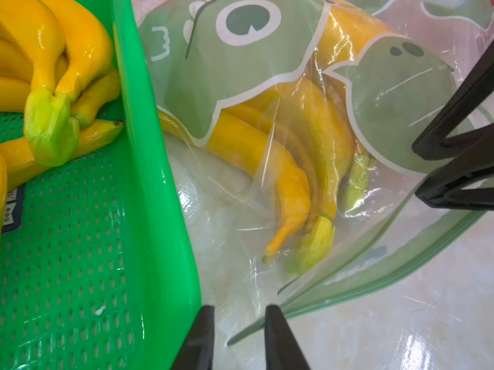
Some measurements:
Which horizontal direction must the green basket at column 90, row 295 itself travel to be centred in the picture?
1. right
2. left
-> 1
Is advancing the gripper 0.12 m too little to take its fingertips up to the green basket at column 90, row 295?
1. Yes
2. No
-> 2
